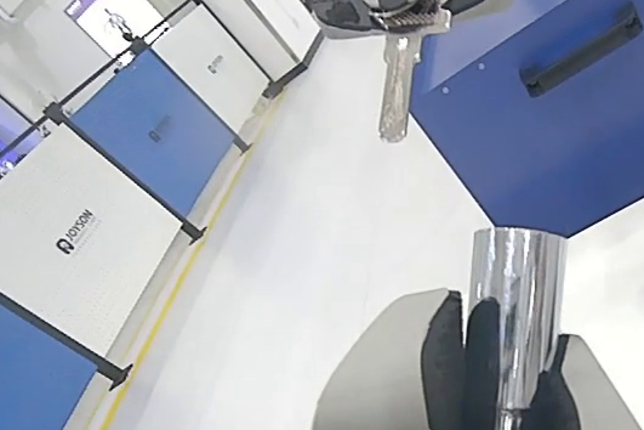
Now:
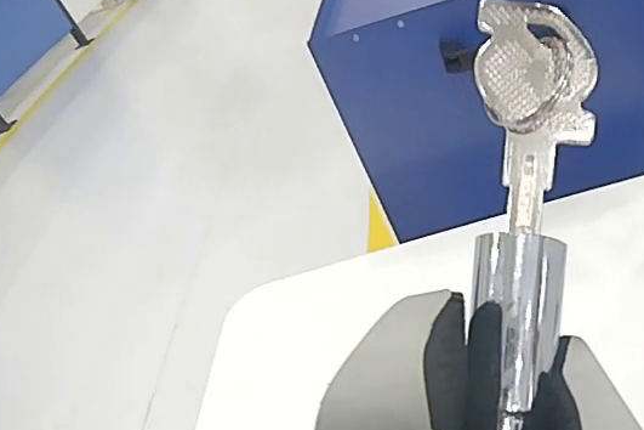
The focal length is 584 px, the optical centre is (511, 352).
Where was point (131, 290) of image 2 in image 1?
[315, 351]
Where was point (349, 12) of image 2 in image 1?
[439, 68]
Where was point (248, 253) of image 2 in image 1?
hidden
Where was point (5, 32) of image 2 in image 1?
[183, 155]
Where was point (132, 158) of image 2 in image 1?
[298, 237]
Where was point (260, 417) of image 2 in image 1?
out of view
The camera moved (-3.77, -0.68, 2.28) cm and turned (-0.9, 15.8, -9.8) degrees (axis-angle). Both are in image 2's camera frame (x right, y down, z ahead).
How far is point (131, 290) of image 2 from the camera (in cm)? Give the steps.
In image 1: (315, 351)
Lens distortion: too large to triangulate
Estimated depth ~ 190.4 cm
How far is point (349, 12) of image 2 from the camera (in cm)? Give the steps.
In image 1: (439, 68)
Lens distortion: too large to triangulate
Estimated depth ~ 64.5 cm
